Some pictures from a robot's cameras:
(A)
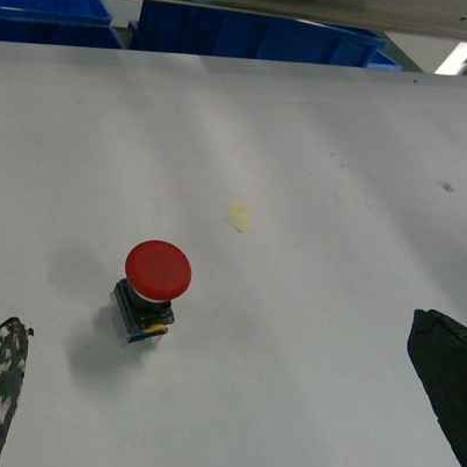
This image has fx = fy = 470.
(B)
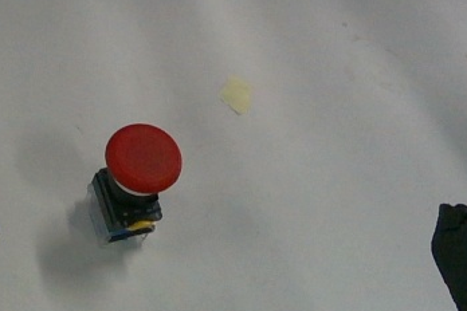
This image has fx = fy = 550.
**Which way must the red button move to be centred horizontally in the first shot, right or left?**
right

